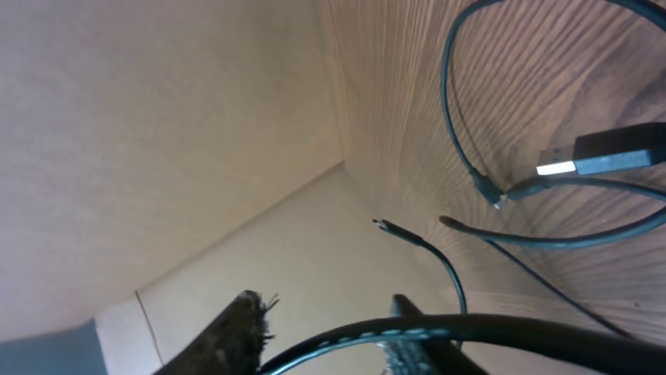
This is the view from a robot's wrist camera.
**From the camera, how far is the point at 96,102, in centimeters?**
It's roughly 31.9 centimeters from the lens.

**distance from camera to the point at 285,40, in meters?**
The point at 285,40 sits about 0.389 meters away.

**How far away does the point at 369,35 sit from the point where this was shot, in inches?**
I'd say 11.8 inches.

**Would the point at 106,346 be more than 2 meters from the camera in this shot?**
Nope.

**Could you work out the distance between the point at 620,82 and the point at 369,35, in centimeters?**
The distance is about 20.6 centimeters.

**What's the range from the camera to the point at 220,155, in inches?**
20.3 inches.

